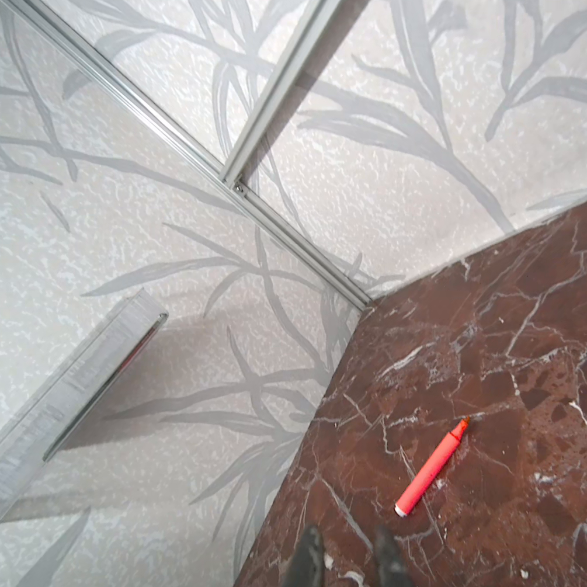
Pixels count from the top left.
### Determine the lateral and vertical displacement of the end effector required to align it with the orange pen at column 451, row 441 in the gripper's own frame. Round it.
right 0.12 metres, down 0.22 metres

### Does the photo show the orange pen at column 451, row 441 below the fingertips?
no

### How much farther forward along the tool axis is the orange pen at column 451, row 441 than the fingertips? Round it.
0.26 metres

